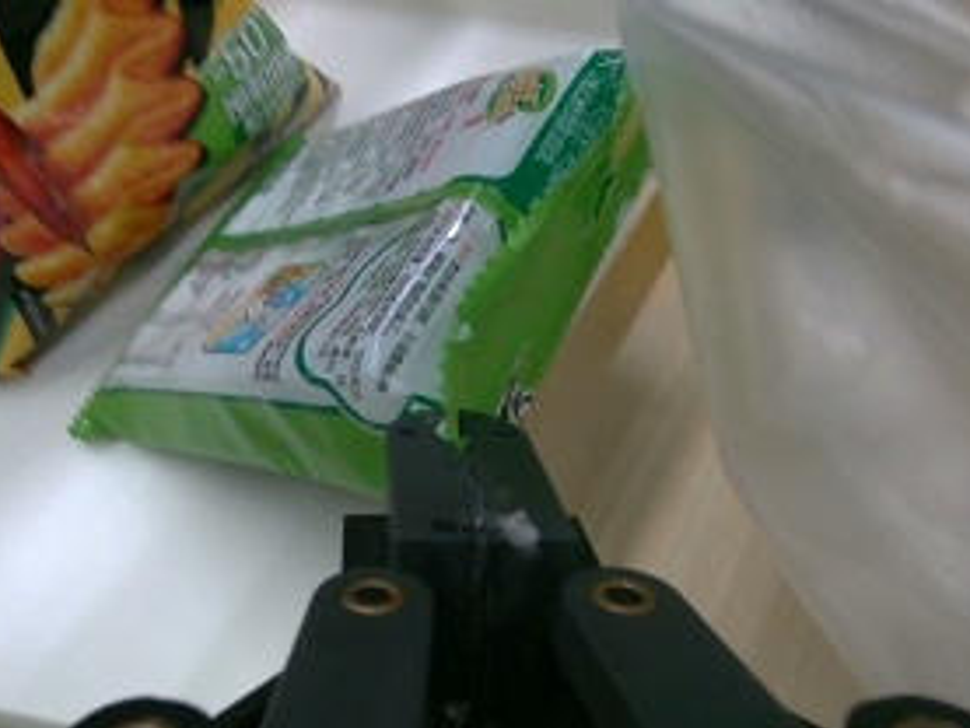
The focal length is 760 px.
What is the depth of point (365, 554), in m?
0.090
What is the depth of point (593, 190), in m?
0.139
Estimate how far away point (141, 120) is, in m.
0.195
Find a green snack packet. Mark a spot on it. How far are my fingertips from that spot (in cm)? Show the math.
Where the fingertips would meet: pixel (452, 472), depth ≈ 11.4 cm
Green snack packet: pixel (383, 316), depth ≈ 11.6 cm
Ahead = object depth - fingertip depth = 11.6 - 11.4 = 0.2 cm
Right of the fingertips ≈ -1.0 cm
Down from the fingertips ≈ -2.3 cm
Straight-line distance = √(ahead² + right² + down²) = √(0.2² + (-1.0)² + (-2.3)²) = 2.5 cm
